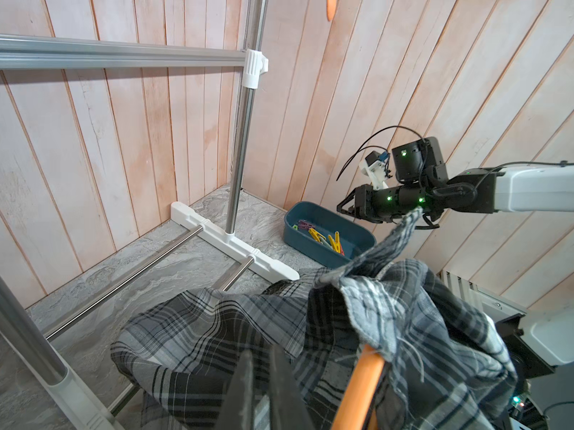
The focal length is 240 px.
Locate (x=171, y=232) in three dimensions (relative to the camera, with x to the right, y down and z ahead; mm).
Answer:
(-301, 43, 594)

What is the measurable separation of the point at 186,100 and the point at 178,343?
0.491m

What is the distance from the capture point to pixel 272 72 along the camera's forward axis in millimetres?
676

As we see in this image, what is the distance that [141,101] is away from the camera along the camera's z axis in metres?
0.449

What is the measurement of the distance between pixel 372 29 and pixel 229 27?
33.0 cm

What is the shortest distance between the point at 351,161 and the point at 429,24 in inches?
11.89

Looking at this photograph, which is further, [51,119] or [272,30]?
[272,30]

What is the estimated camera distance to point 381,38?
0.568 metres

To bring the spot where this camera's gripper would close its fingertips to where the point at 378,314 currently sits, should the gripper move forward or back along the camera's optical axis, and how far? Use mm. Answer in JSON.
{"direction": "forward", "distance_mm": 26}

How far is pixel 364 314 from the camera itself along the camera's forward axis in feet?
0.386

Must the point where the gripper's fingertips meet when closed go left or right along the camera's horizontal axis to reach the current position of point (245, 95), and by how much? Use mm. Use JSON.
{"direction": "left", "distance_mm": 61}

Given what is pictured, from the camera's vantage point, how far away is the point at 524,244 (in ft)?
2.124

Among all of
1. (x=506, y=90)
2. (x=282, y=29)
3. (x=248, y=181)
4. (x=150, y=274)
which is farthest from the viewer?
(x=248, y=181)

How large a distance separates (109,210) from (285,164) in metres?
0.499

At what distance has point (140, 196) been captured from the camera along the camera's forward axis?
1.710 ft

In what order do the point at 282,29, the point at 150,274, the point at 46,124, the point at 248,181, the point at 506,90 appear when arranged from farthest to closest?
the point at 248,181
the point at 282,29
the point at 506,90
the point at 150,274
the point at 46,124

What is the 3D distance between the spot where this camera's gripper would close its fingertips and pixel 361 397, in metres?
0.048

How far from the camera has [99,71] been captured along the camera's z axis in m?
0.366

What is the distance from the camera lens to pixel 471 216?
0.662m

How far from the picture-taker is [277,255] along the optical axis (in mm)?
623

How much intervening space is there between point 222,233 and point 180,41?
1.274ft

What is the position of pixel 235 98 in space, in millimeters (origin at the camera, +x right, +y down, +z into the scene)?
(-158, -322, 705)

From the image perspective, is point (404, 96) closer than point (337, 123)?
Yes

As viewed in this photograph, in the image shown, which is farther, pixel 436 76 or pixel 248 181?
pixel 248 181

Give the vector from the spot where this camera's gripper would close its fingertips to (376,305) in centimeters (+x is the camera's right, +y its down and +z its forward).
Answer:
(5.3, -1.1, 2.8)

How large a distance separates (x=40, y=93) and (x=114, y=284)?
31.7cm

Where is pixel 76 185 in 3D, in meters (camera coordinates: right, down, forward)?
(-0.374, -0.049, 0.389)
